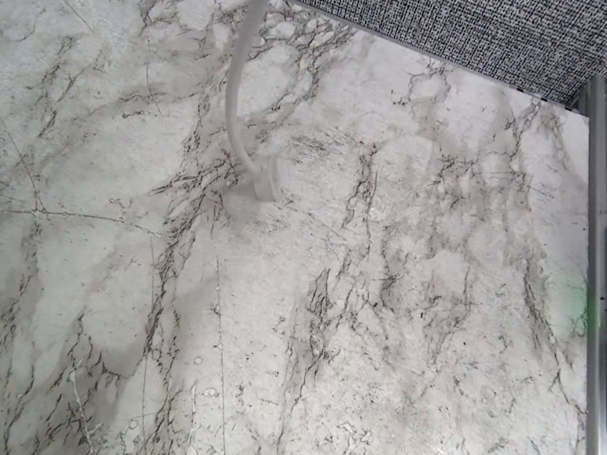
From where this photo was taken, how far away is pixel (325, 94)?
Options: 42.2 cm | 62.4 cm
42.2 cm

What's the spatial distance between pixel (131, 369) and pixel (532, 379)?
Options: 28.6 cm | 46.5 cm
28.6 cm

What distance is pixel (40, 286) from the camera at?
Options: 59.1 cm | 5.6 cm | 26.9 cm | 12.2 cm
26.9 cm

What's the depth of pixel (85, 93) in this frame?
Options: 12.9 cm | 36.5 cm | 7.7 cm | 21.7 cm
36.5 cm

